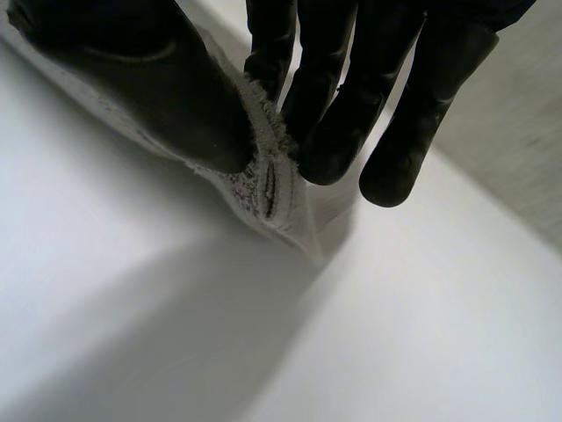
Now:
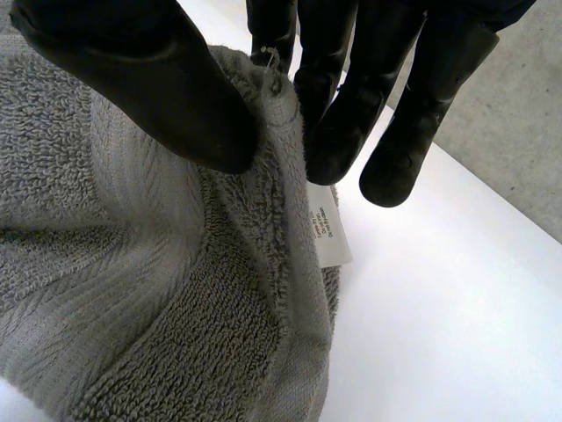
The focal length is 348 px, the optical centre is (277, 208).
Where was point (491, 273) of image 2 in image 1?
[460, 244]
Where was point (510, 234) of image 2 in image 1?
[477, 214]
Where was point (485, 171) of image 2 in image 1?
[457, 162]
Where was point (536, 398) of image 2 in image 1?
[490, 335]
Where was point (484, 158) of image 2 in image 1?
[457, 150]
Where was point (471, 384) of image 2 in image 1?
[442, 324]
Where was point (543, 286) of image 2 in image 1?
[501, 255]
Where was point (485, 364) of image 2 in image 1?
[453, 310]
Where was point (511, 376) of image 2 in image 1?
[473, 320]
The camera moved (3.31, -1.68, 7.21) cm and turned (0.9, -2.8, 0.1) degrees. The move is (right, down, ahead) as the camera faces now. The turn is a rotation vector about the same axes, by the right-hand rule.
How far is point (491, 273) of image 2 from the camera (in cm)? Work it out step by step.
Same point in image 1: (460, 244)
Lens distortion: small
With the camera's turn undone = (460, 244) rotated by (-0.9, 2.8, -0.1) degrees = (483, 250)
Disparity in y = 250 - 273 = -23 px
Pixels from centre = 250 - 208 = 42 px
Depth = (focal length * move down - pixels from centre * move ahead) / disparity = (348 * (-1.68) - 42 * 7.21) / (-23) = (-584.64 - 302.82) / (-23) = -887.46 / (-23) = 38.6 cm
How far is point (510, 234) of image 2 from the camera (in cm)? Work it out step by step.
Same point in image 1: (477, 214)
Lens distortion: small
With the camera's turn undone = (477, 214) rotated by (-0.9, 2.8, -0.1) degrees = (500, 219)
Disparity in y = 219 - 234 = -15 px
Pixels from centre = 219 - 208 = 11 px
Depth = (focal length * move down - pixels from centre * move ahead) / disparity = (348 * (-1.68) - 11 * 7.21) / (-15) = (-584.64 - 79.31) / (-15) = -663.95 / (-15) = 44.3 cm
